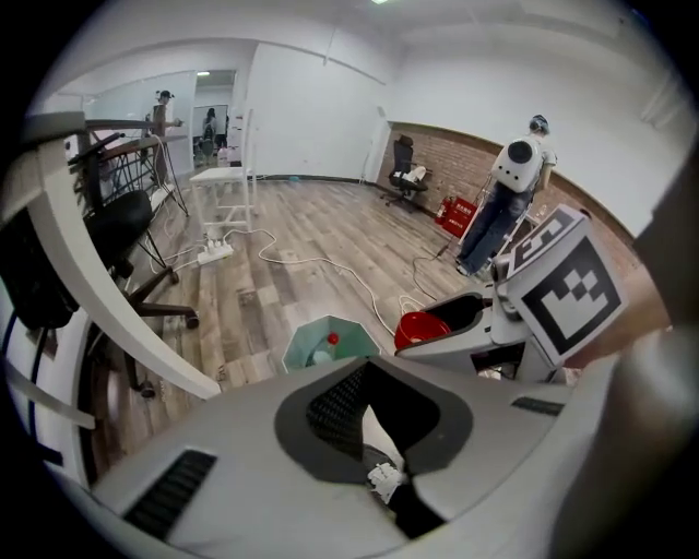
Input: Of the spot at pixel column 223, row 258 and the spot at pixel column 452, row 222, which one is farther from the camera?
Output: spot at pixel column 452, row 222
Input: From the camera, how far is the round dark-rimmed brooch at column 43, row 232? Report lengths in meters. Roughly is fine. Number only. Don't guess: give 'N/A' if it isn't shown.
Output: N/A
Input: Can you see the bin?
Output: Yes
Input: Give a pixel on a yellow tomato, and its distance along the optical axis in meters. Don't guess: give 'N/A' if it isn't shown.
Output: N/A
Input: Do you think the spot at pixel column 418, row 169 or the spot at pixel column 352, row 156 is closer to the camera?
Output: spot at pixel column 418, row 169
